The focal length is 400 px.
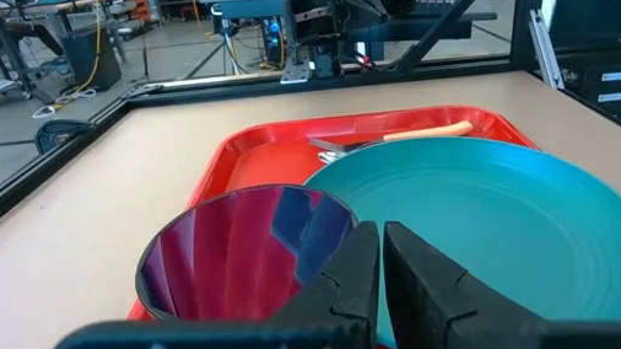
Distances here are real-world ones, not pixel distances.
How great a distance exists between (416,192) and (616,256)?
0.164 meters

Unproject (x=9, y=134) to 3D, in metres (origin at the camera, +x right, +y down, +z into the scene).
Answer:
(-2.729, -0.366, 3.839)

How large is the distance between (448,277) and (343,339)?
42 mm

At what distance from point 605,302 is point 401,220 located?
0.157 metres

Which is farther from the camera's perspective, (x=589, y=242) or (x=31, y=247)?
(x=31, y=247)

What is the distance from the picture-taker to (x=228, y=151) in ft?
1.664

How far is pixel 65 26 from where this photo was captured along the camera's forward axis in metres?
4.990

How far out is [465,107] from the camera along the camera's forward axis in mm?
494

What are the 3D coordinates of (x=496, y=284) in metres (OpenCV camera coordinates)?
(0.131, 0.077, 0.269)

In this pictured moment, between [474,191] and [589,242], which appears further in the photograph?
[474,191]

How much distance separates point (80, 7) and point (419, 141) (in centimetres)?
578.5

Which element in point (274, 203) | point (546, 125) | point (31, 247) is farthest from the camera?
point (546, 125)

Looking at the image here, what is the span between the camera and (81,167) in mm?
568

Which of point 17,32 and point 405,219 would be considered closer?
point 405,219

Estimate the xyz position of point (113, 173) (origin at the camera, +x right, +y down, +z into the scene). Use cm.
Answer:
(-25.4, -0.1, 53.9)

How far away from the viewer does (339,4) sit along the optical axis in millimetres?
525

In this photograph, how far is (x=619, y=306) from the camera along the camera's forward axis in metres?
0.210

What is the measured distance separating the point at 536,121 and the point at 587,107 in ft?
0.277

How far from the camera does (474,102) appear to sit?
59.0 centimetres

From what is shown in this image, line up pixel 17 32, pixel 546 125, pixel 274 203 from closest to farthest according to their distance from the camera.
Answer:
pixel 274 203 < pixel 546 125 < pixel 17 32

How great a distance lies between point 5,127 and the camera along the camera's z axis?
4.059 meters

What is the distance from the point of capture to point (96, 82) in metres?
4.945

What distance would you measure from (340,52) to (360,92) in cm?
8.7
